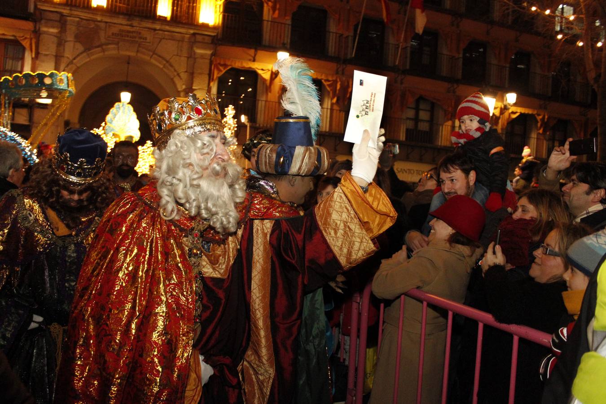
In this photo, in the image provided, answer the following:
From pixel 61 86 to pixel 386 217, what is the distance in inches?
393

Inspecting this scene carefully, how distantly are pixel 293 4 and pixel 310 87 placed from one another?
18.5 m

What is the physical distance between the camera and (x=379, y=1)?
21734 millimetres

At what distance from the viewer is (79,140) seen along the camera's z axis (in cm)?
340

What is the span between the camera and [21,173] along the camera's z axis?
4559mm

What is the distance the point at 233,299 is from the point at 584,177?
8.76 feet

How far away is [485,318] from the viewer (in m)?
2.86

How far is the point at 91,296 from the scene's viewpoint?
2.37 m

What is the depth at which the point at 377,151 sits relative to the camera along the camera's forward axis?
248 centimetres

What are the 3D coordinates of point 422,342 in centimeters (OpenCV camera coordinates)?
(77, 90, 327)

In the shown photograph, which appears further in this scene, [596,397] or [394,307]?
[394,307]

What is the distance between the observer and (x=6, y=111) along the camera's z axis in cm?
1109

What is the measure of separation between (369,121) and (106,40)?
16746 millimetres

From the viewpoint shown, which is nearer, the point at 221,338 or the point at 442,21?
the point at 221,338

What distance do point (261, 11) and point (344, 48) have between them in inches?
147

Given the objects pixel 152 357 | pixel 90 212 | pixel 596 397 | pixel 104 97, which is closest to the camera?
pixel 596 397

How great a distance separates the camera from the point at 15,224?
3.19 m

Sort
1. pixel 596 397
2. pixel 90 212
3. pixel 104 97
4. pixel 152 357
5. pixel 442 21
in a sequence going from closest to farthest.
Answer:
pixel 596 397
pixel 152 357
pixel 90 212
pixel 104 97
pixel 442 21

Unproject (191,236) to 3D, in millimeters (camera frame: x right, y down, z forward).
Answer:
(-563, 175, 2555)

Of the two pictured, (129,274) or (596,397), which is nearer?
(596,397)

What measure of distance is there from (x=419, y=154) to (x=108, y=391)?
71.3 ft

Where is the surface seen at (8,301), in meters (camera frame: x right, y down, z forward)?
(-1.85, 0.63, 3.20)

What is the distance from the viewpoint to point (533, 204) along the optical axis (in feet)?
12.0
